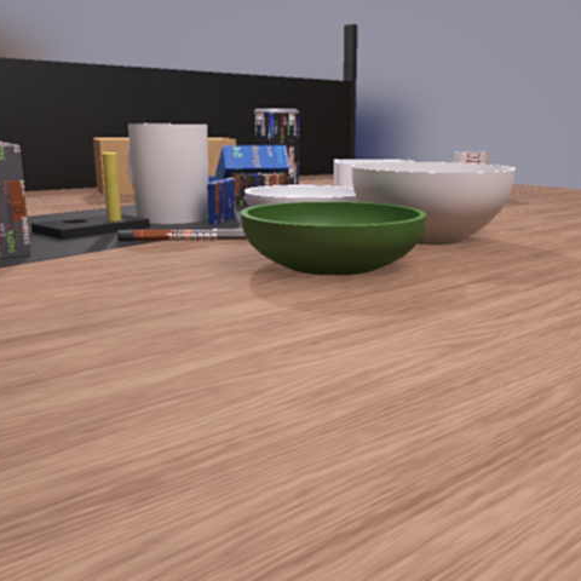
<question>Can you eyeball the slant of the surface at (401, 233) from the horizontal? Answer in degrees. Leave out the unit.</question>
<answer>84</answer>
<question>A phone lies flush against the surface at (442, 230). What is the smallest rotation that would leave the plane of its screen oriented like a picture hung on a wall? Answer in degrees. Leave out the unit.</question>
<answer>48</answer>
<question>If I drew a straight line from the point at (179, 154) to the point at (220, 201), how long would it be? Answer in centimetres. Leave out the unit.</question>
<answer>6</answer>
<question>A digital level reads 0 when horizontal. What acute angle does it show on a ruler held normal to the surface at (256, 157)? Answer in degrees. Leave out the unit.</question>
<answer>33</answer>
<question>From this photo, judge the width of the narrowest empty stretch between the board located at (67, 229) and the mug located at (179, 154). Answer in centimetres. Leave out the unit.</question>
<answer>2</answer>
